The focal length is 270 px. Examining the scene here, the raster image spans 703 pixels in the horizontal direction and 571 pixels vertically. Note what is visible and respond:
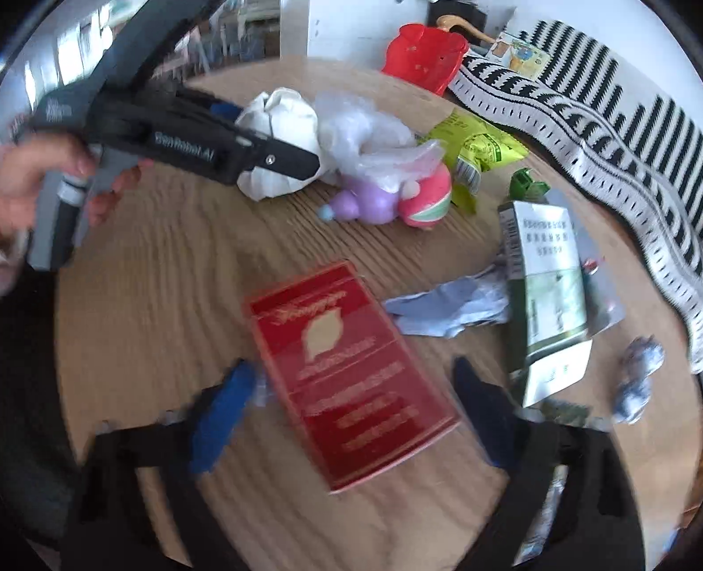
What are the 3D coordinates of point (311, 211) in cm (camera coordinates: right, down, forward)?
(-2.7, -4.9, 17.7)

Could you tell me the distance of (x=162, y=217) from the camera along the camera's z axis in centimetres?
17.6

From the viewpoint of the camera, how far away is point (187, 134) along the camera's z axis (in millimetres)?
77

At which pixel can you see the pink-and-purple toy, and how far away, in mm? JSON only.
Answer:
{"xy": [395, 198], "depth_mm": 138}

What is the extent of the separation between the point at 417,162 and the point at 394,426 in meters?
0.125

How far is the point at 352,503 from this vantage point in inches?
3.50

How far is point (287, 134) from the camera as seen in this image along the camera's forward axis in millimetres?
133

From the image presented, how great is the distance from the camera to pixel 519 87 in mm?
583

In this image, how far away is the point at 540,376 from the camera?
0.108 metres

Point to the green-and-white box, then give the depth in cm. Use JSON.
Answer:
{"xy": [546, 300], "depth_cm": 10.9}

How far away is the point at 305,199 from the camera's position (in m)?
0.184

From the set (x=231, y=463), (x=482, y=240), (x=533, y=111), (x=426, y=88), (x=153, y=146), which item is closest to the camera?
(x=153, y=146)

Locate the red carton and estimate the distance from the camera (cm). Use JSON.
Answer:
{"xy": [351, 375], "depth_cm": 9.8}

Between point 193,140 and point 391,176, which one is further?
point 391,176

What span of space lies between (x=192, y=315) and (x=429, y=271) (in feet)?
0.453

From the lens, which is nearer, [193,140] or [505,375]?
[193,140]

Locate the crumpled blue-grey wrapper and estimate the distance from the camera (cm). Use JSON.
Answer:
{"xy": [448, 309], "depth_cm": 12.3}

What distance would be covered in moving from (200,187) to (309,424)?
0.671ft

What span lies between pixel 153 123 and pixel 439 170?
0.466 ft

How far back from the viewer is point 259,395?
0.372 ft

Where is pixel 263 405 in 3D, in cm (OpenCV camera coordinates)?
(-4.1, 5.5, 11.1)
